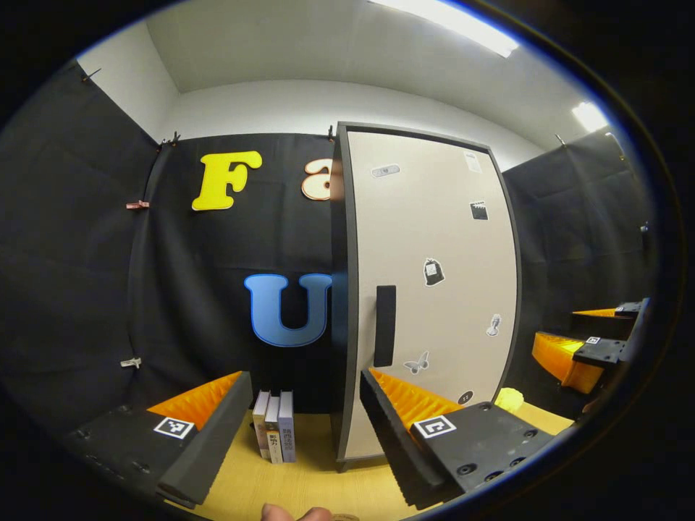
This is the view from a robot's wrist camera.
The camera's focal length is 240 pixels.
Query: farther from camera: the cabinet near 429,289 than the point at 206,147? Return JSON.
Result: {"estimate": false}
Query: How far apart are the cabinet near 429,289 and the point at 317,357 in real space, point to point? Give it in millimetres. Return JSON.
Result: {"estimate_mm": 586}
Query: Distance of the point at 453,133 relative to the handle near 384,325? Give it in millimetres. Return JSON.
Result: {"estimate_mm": 1378}
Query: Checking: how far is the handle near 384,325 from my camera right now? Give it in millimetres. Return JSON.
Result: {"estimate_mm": 333}
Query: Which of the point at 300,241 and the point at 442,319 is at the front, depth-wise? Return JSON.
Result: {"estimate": "point at 442,319"}
